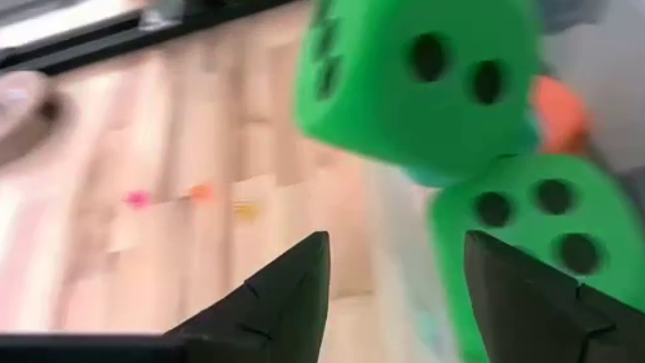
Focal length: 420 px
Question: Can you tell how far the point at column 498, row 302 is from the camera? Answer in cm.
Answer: 8.3 centimeters

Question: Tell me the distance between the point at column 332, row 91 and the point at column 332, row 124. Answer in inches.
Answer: 0.4 inches

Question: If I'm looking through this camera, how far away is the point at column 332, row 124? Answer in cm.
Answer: 14.2 centimeters

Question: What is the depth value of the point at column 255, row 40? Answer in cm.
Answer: 55.5 centimeters

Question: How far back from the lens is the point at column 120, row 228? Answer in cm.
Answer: 44.7 centimeters

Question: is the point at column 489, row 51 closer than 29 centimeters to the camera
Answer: yes

